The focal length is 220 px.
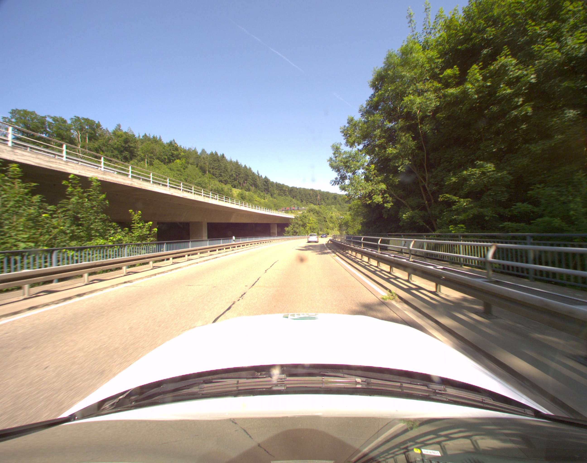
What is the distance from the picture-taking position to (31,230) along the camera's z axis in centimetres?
690

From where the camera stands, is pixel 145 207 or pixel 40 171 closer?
pixel 40 171

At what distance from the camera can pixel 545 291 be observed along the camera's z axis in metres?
4.86

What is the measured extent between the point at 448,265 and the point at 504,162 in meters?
6.54

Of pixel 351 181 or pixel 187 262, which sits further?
pixel 351 181

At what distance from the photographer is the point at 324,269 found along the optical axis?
30.6 ft

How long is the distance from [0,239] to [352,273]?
1118 centimetres

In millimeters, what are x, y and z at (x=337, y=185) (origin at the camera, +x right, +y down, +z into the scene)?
(2773, -3097, 15217)

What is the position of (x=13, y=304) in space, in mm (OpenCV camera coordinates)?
(-5744, 1476, 4433)

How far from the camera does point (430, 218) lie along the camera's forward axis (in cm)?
1511

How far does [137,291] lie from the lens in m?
5.79

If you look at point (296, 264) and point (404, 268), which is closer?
point (404, 268)

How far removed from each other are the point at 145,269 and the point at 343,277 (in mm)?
7694

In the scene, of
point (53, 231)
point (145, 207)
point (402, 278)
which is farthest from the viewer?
point (145, 207)

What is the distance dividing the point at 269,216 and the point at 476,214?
66914 millimetres

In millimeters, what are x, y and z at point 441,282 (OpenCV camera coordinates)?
(2787, 1003, 4242)

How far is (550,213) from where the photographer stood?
7.50 m

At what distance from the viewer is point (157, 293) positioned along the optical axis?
5543mm

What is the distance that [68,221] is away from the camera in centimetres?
873

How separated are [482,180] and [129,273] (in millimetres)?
15112

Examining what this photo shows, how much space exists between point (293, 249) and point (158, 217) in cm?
1864

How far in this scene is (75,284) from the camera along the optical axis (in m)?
6.11

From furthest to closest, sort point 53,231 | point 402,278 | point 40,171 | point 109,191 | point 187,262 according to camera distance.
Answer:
1. point 109,191
2. point 40,171
3. point 187,262
4. point 53,231
5. point 402,278
